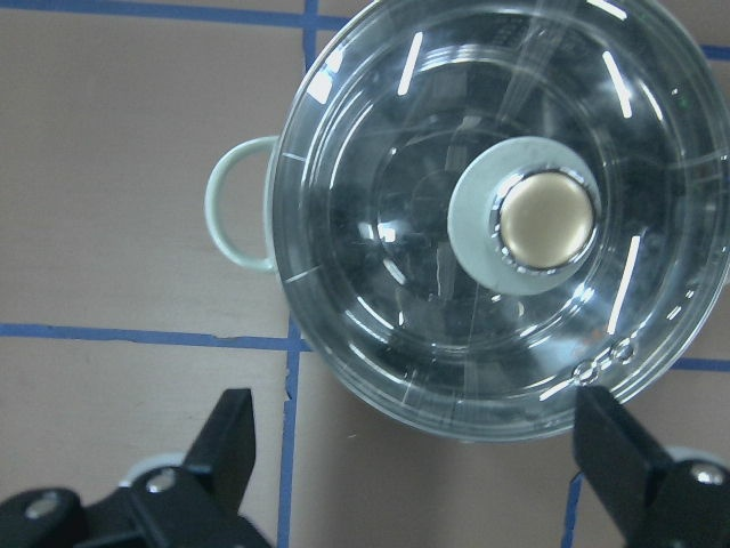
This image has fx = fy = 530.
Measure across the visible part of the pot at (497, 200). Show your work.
Physical size: about 24.2 cm
Opposite edges: (334, 370), (678, 25)
Size in pixels = sqrt((678 - 334)^2 + (370 - 25)^2) = 487 px
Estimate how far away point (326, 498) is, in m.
0.44
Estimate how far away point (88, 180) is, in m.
0.40
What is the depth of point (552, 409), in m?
0.29
